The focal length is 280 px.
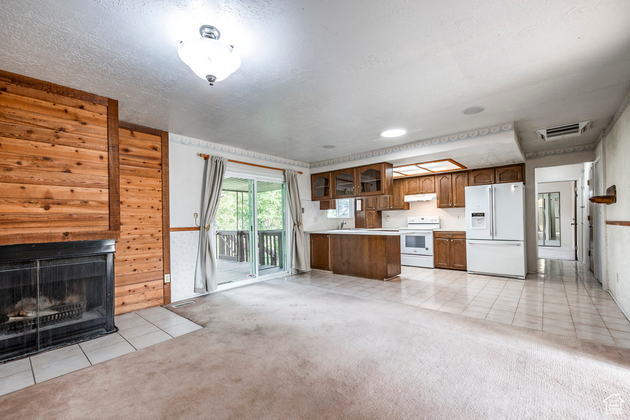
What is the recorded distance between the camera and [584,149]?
4.99m

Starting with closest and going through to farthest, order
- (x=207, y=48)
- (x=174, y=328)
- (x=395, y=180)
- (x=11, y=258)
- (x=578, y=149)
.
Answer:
1. (x=207, y=48)
2. (x=11, y=258)
3. (x=174, y=328)
4. (x=578, y=149)
5. (x=395, y=180)

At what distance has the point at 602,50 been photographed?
2.10 meters

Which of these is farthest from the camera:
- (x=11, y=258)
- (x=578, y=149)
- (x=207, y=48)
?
(x=578, y=149)

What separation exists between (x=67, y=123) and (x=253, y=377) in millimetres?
2855

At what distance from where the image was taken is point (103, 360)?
7.65 feet

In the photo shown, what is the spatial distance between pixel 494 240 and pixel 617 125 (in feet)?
8.02

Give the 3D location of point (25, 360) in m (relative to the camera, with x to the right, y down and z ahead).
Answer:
(-2.45, 1.27, 2.35)

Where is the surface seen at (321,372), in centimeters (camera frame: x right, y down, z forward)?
(5, 122, 207)

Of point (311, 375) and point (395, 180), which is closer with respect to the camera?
point (311, 375)

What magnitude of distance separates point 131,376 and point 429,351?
2.38 metres

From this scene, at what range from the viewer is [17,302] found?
2391 mm

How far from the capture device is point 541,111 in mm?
3295

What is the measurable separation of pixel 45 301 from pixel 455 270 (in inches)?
249

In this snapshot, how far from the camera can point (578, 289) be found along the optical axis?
13.7 feet

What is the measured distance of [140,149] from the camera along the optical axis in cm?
367

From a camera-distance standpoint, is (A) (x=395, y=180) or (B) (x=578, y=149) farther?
(A) (x=395, y=180)

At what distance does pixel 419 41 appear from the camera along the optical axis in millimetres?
1966

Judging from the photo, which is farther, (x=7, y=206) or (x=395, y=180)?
(x=395, y=180)

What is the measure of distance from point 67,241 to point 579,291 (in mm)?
6448

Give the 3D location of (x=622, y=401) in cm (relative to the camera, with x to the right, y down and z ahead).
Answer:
(188, 117, 169)

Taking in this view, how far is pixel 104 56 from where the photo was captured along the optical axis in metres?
2.09

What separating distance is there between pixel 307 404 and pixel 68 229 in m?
2.64
